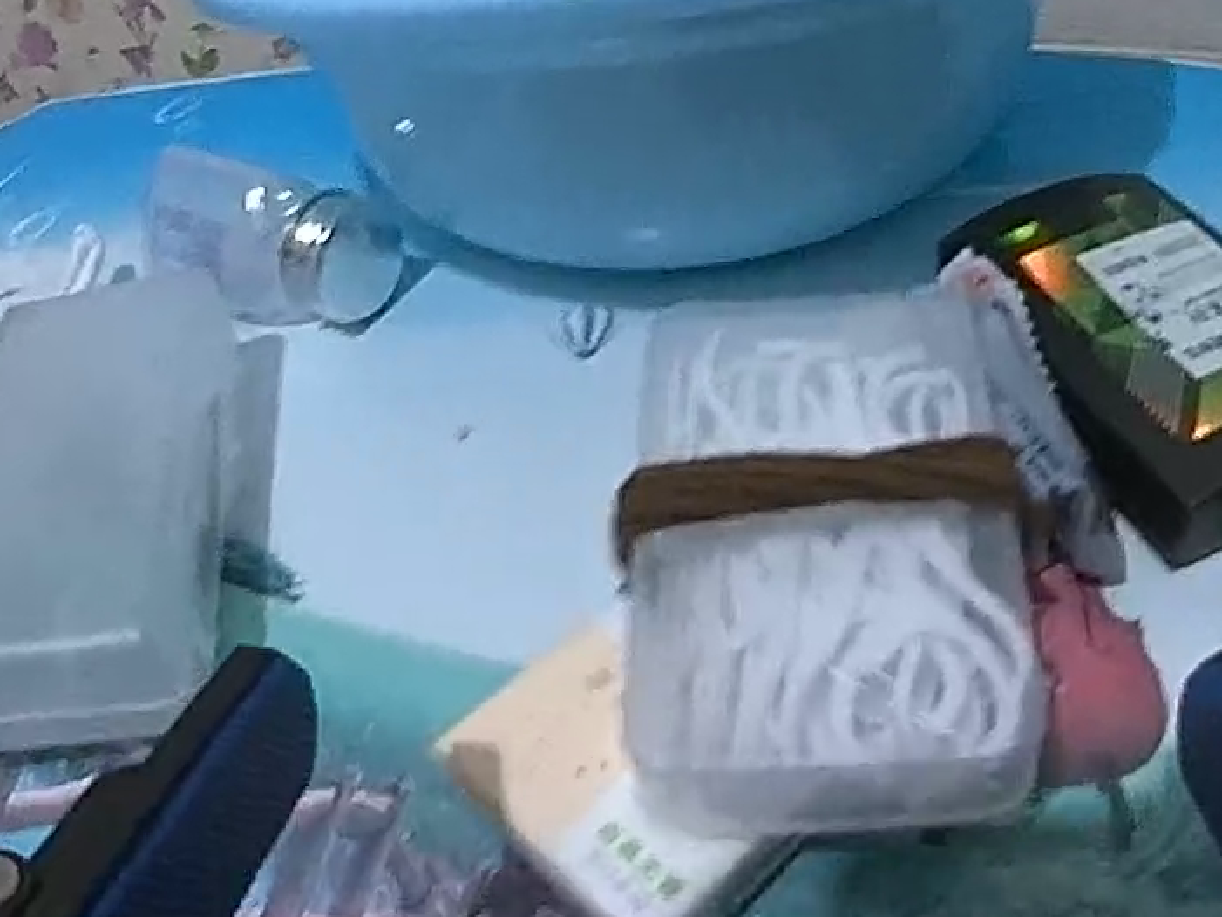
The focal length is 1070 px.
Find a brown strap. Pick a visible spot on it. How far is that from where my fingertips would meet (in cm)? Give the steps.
Where the fingertips would meet: at (757, 638), depth ≈ 12.9 cm
Brown strap: at (968, 471), depth ≈ 14.0 cm
Ahead = object depth − fingertip depth = 14.0 − 12.9 = 1.1 cm
Right of the fingertips ≈ 2.8 cm
Down from the fingertips ≈ -2.0 cm
Straight-line distance = √(ahead² + right² + down²) = √(1.1² + 2.8² + (-2.0)²) = 3.6 cm
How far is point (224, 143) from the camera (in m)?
0.352
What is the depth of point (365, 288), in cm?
25.4
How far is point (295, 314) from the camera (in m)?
0.259
